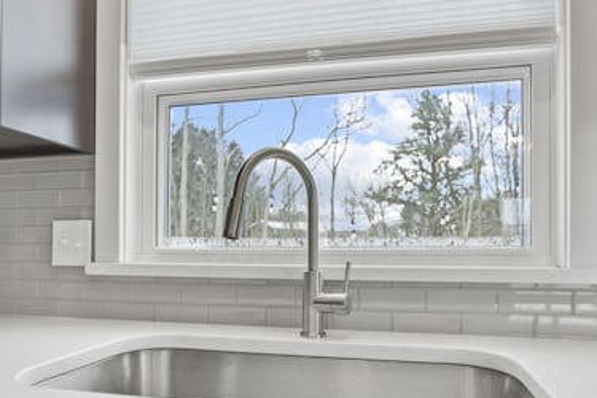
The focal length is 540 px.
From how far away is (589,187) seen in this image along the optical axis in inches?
45.3

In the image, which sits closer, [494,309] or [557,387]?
[557,387]

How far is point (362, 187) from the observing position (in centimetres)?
139

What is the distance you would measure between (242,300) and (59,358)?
50 cm

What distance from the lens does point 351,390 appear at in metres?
1.07

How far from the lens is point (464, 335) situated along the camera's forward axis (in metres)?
1.19

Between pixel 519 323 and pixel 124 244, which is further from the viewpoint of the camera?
pixel 124 244

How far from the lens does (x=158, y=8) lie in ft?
4.96

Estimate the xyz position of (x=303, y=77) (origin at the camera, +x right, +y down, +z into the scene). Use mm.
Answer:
(14, -316, 1447)

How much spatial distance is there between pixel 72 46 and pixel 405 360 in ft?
3.69

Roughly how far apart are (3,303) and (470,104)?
1393 mm

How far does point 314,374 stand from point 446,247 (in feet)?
1.50

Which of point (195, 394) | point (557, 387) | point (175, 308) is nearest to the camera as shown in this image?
point (557, 387)

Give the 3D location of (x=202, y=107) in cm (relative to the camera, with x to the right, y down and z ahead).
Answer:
(-27, -26, 155)

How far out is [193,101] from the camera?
1.55 metres

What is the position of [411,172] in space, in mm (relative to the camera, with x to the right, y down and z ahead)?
(286, -63, 1359)

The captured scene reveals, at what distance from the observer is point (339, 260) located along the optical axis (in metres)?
1.34

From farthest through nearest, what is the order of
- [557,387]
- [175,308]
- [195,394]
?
1. [175,308]
2. [195,394]
3. [557,387]

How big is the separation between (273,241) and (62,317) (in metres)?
0.62

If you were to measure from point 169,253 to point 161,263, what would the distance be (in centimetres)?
4

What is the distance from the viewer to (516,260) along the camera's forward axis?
124 cm

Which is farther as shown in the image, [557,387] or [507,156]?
[507,156]

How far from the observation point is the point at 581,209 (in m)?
1.15
